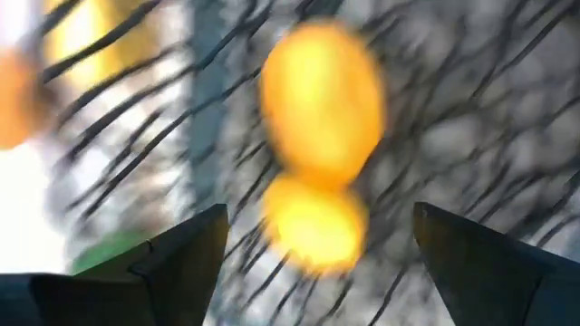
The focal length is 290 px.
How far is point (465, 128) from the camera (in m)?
0.181
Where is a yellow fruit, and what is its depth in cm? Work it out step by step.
Location: (314, 215)
Edge pixels: (265, 215), (363, 243)
Span in pixels = sqrt((363 - 265)^2 + (243 - 215)^2) = 102 px
True span ≈ 5.9 cm
Depth = focal length * true span / span in pixels = 290 * 5.9 / 102 = 16.8 cm
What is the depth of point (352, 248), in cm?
16.5
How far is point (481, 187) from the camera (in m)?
0.192
